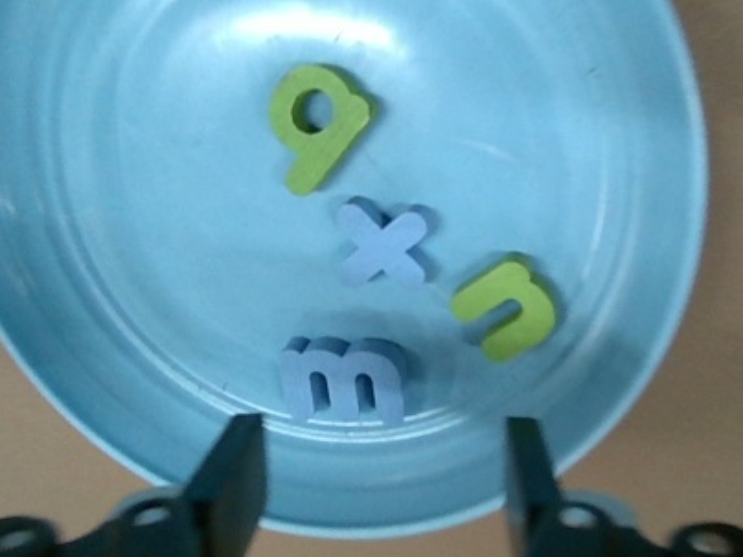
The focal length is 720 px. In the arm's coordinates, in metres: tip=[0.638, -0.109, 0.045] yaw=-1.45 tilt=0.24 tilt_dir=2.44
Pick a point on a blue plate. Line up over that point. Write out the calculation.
Blue plate: at (72, 127)
Where the gripper would land: (416, 390)
Offset right in the image ≈ -0.097 m
Offset up in the image ≈ 0.075 m
Image right, in the arm's axes = (cos(yaw), sin(yaw)) = (cos(-1.45), sin(-1.45)) = (0.121, -0.993)
Image up, in the arm's axes = (-sin(yaw), cos(yaw)) = (0.993, 0.121)
Move = offset right × image right + offset up × image up = -0.097 × (0.121, -0.993) + 0.075 × (0.993, 0.121) = (0.063, 0.105) m
Target = tip + move = (0.638, -0.109) + (0.063, 0.105) = (0.701, -0.004) m
Distance to move = √(0.063² + 0.105²) = 0.122 m
Already lined up (within 0.02 m)? 0.122 ≥ 0.02, so no
